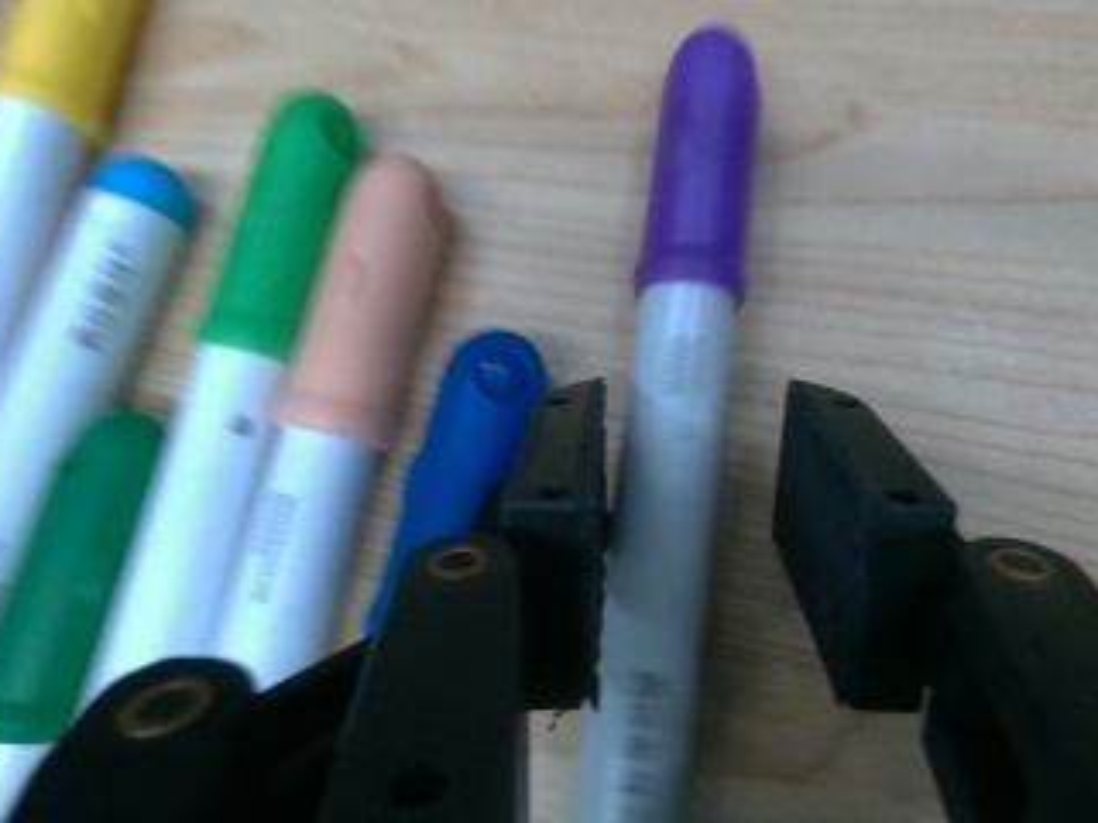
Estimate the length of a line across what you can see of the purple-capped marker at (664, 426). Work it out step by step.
True size ≈ 1.3 cm
Edges: (629, 422), (718, 432)
Size in the image = √((718 - 629)² + (432 - 422)²) = 90 px
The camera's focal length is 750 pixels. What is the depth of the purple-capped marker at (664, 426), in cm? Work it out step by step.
Depth = focal length × true size / size in the image = 750 × 1.3 / 90 = 10.8 cm
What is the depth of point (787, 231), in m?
0.13
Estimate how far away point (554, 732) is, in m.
0.11
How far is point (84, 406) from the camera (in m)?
0.12
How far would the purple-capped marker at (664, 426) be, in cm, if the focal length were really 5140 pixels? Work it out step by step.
Depth = focal length × true size / size in the image = 5140 × 1.3 / 90 = 74.2 cm
